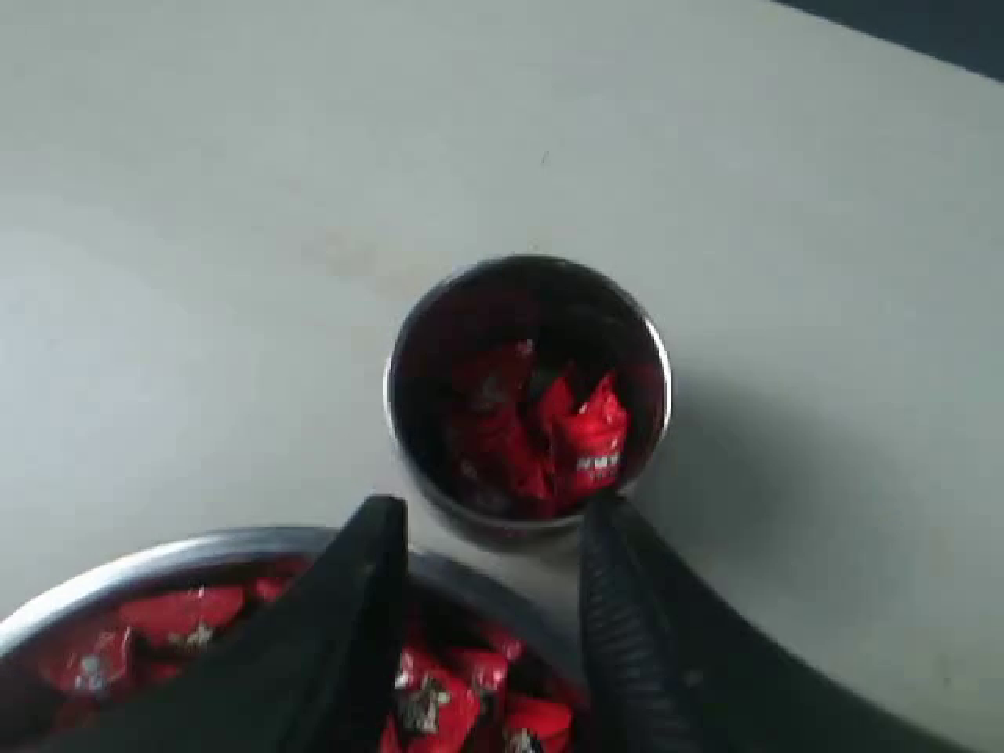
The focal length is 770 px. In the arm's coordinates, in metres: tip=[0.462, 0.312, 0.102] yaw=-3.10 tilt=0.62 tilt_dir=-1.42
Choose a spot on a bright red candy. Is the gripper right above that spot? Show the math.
Bright red candy: pixel (179, 620)
Where the gripper would land: (512, 549)
Offset right in the image ≈ -0.089 m
Offset up in the image ≈ -0.018 m
Image right, in the arm's axes = (cos(yaw), sin(yaw)) = (cos(-3.10), sin(-3.10)) = (-0.999, -0.042)
Image up, in the arm's axes = (-sin(yaw), cos(yaw)) = (0.042, -0.999)
Move = offset right · image right + offset up · image up = -0.089 · (-0.999, -0.042) + (-0.018) · (0.042, -0.999) = (0.088, 0.022) m
Goal = tip + move = (0.462, 0.312) + (0.088, 0.022) = (0.550, 0.334) m
Distance to move = √(0.088² + 0.022²) = 0.091 m
Lined up (within 0.02 m)? 0.091 ≥ 0.02, so no
